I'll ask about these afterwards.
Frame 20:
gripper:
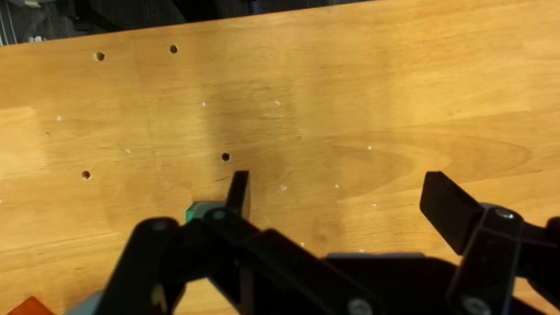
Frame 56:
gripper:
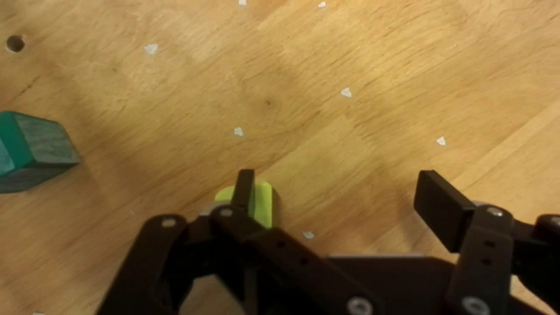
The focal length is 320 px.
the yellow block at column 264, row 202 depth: 0.173 m.
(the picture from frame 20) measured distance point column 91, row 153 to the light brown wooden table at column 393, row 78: 0.355 m.
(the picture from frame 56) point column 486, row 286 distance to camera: 0.074 m.
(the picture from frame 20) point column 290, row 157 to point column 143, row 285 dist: 0.297 m.
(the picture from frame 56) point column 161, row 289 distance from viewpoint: 0.082 m.
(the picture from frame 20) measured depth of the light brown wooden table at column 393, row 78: 0.366 m.
